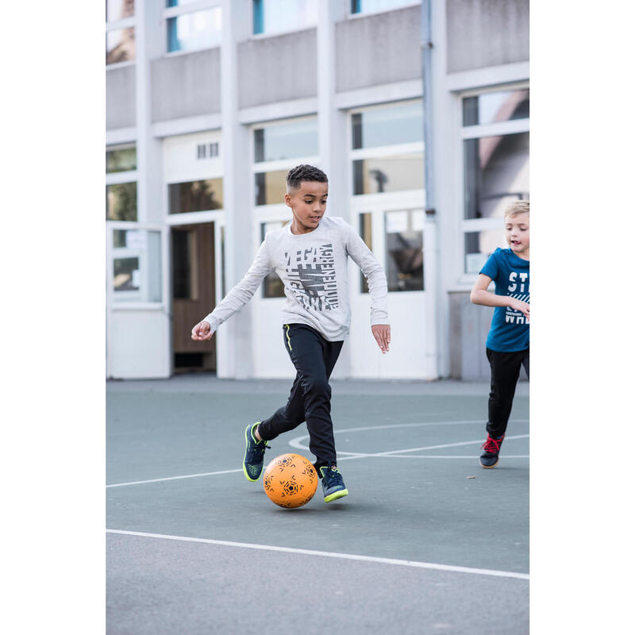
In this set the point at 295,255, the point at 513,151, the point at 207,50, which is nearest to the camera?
the point at 295,255

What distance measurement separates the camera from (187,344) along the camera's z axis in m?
22.5

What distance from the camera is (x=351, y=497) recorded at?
623cm

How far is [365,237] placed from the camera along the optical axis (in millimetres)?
17656

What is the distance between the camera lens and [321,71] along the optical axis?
57.4 feet

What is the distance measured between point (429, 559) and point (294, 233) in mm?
2300

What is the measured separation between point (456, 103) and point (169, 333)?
637 centimetres

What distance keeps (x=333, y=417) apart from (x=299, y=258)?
551 centimetres

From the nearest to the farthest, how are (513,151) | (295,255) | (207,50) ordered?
(295,255)
(513,151)
(207,50)

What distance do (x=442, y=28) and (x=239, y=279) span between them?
507 cm

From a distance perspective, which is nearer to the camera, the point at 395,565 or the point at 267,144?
the point at 395,565

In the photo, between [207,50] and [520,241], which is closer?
[520,241]

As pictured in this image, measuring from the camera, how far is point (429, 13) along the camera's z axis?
16328 mm

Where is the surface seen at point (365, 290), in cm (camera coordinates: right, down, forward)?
(72, -40, 1775)

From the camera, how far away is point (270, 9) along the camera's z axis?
1867 centimetres

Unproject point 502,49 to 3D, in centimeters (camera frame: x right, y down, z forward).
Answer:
(247, -357, 1586)

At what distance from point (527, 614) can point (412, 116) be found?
14021 mm

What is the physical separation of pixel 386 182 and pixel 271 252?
11.4 meters

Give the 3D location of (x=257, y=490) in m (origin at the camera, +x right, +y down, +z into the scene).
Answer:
(-0.33, 0.96, 6.56)

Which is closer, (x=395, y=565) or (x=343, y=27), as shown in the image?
(x=395, y=565)

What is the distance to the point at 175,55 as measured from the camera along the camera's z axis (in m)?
19.6

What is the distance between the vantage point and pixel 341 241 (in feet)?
20.4

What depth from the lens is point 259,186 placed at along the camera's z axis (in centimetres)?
1897
